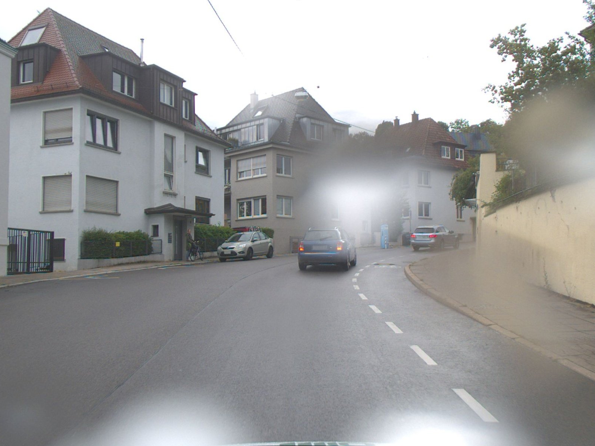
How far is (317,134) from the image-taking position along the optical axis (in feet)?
164

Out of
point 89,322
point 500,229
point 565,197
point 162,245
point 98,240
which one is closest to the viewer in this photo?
point 89,322

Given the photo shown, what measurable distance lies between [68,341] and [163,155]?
26.2m

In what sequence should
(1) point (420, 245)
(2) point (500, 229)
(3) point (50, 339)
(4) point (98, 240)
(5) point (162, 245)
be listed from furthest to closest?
(1) point (420, 245) > (5) point (162, 245) > (4) point (98, 240) > (2) point (500, 229) > (3) point (50, 339)

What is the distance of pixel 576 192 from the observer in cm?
1188

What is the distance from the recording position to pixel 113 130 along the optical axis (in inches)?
1205

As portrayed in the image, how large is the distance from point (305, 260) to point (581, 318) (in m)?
11.2

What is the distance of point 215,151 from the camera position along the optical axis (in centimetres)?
3928

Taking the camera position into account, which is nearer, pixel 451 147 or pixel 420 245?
pixel 420 245

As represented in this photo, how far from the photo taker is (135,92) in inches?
1304

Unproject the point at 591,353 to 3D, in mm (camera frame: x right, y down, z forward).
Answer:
(3510, 1483, 7174)

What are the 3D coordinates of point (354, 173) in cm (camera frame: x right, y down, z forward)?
(498, -409, 5240)

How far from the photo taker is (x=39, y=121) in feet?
94.8

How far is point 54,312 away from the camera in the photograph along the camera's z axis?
1088 centimetres

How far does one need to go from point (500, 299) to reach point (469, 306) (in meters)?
1.13

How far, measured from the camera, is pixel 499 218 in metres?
16.9

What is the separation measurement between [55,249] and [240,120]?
99.4 ft

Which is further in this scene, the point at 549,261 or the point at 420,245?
the point at 420,245

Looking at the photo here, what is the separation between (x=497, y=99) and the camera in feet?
49.6

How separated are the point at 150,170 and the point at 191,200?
4375mm

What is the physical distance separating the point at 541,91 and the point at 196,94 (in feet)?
88.0

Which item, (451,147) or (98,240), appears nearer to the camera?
(98,240)

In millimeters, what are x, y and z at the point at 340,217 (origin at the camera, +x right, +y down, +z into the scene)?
(3612, -455, 50889)
